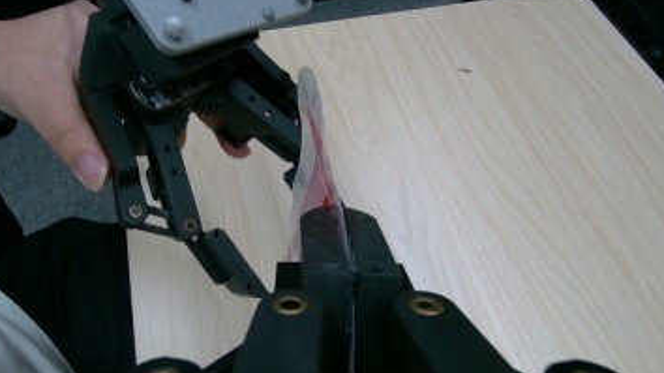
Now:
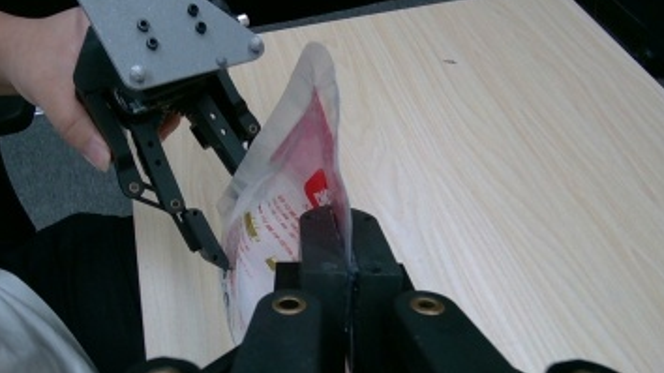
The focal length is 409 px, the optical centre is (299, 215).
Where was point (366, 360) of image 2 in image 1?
on the gripper
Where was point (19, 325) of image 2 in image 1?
[2, 347]
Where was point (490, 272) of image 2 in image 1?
[501, 305]
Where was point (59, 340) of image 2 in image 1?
[45, 361]
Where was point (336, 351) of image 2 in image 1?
on the gripper
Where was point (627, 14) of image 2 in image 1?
[639, 12]
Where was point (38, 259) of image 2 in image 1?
[24, 270]
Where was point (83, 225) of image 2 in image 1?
[72, 232]
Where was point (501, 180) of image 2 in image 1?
[515, 204]
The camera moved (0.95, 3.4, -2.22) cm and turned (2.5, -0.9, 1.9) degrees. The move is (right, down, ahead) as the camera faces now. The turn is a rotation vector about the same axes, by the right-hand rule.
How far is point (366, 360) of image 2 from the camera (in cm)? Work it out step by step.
Match in image 1: it moves with the camera, so can't triangulate
Estimated depth ≈ 7.8 cm
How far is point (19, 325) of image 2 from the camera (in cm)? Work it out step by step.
Match in image 1: (2, 347)
Lens distortion: small
Corrected for the turn = (2, 347) rotated by (-2.5, 0.9, -1.9) degrees = (12, 375)
Disparity in y = 375 - 325 = 50 px
Pixels from centre = 375 - 215 = 160 px
Depth = (focal length × move down - pixels from centre × move ahead) / disparity = (409 × 3.4 - 160 × (-2.22)) / 50 = (1390.6 - (-355.2)) / 50 = 1745.8 / 50 = 34.9 cm
